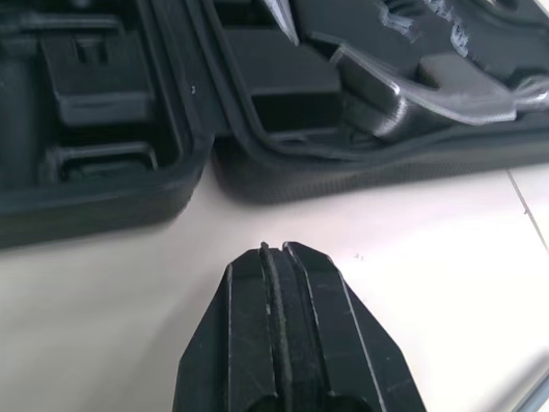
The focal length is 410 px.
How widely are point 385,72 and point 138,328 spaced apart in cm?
12.1

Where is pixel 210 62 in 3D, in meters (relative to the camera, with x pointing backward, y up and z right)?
(-0.128, 0.045, -0.021)

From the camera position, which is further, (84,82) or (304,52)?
(304,52)

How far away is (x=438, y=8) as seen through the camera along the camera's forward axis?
19.0 centimetres

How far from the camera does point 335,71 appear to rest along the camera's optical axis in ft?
0.492

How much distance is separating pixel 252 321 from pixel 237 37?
0.351ft

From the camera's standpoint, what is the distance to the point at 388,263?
141 millimetres

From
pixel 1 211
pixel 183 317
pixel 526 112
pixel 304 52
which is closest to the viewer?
pixel 1 211

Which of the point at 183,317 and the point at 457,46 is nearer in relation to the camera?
the point at 183,317

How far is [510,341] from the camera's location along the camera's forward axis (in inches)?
5.50

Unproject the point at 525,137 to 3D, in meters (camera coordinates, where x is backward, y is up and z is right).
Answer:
(-0.163, 0.026, 0.097)

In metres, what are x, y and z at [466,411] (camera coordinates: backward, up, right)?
(-0.122, -0.061, 0.057)

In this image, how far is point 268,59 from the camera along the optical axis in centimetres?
14.1

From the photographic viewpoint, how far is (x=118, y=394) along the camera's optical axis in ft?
0.312

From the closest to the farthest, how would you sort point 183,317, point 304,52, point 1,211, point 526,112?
point 1,211, point 183,317, point 304,52, point 526,112

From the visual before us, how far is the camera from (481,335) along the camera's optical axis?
137 mm

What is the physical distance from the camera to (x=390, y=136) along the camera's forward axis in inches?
6.38

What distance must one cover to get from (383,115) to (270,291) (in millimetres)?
107

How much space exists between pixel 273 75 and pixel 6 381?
0.115m

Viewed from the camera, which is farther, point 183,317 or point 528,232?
point 528,232

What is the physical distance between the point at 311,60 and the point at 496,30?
0.357 feet

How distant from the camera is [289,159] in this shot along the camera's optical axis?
0.117 m

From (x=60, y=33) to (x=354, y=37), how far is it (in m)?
0.108
